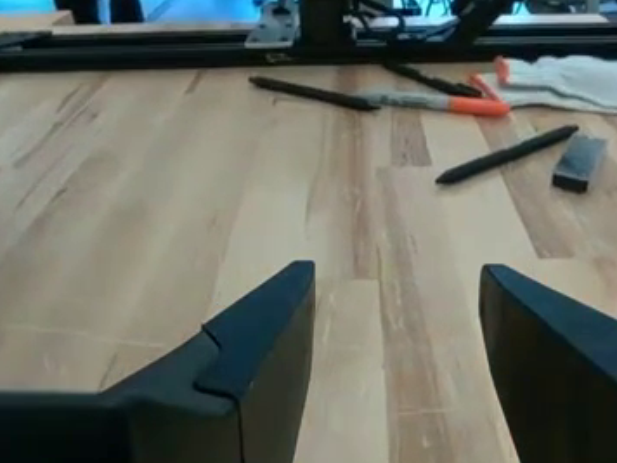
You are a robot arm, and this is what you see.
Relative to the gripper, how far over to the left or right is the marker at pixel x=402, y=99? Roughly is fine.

4 cm right.

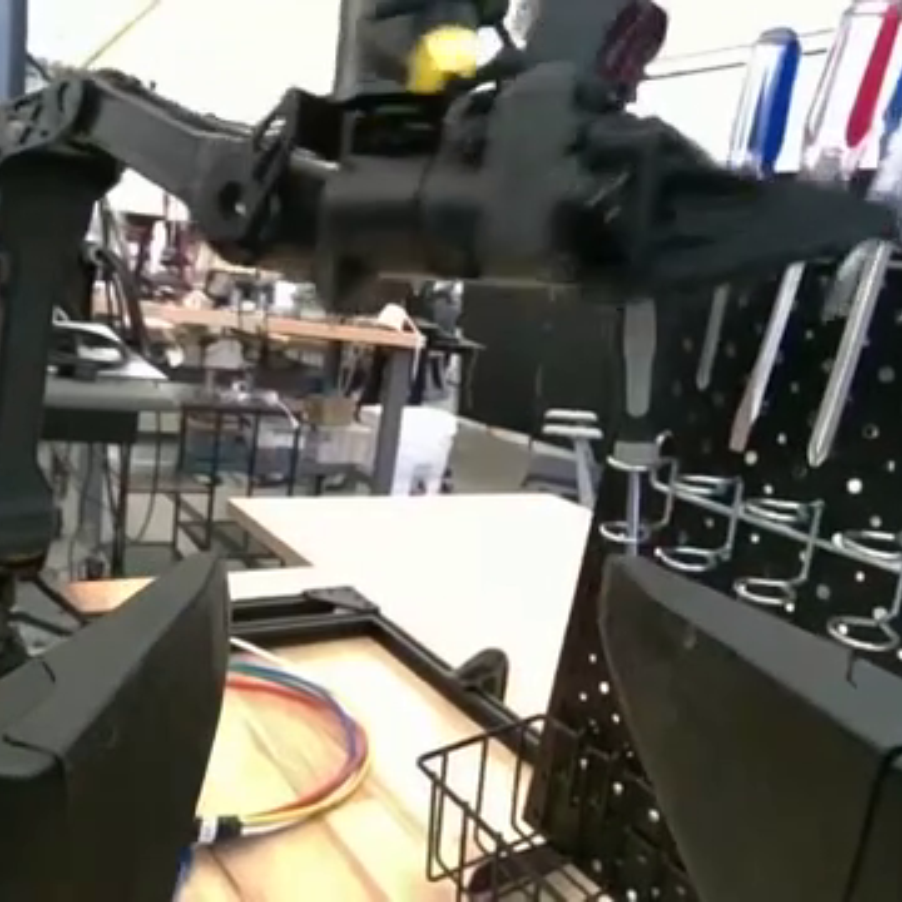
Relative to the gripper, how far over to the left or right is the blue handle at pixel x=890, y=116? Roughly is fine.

21 cm right.

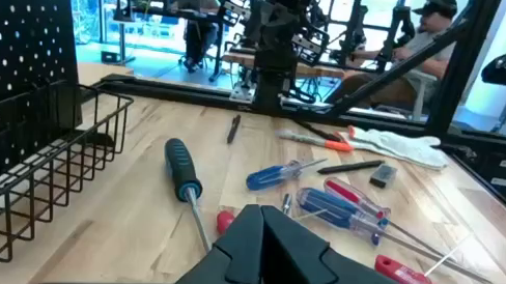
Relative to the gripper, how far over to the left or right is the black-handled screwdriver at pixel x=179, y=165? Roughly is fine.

6 cm left.

